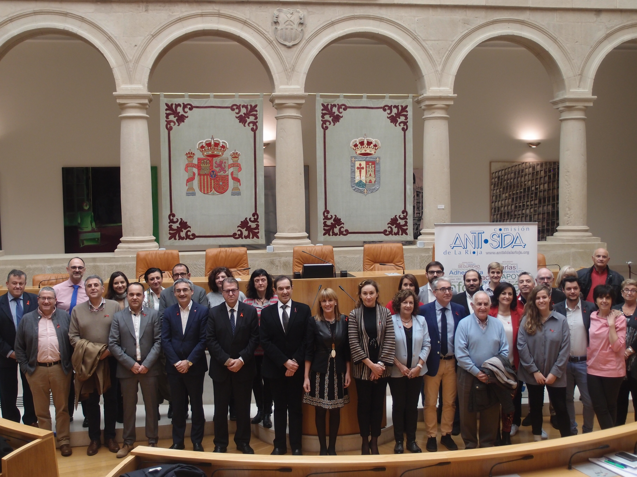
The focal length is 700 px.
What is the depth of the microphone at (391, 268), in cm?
876.0
